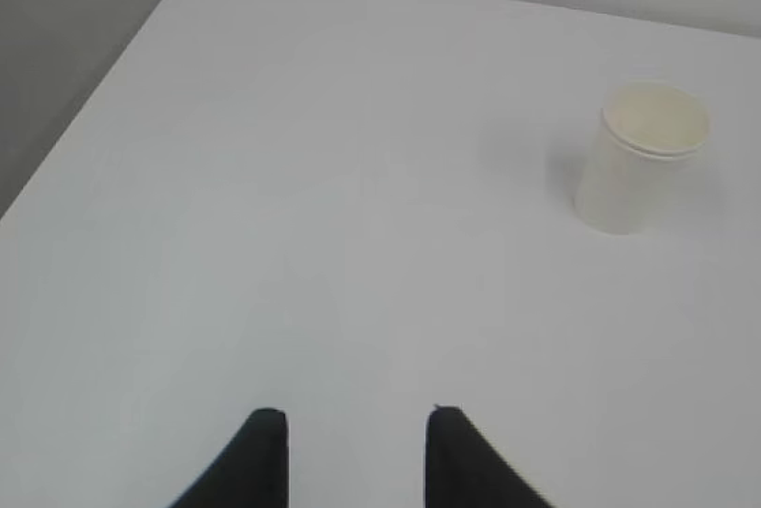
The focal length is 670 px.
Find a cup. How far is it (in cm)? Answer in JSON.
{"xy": [652, 130], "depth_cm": 46.8}
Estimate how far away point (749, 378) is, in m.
0.409
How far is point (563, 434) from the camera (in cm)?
38.2
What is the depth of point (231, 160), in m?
0.514
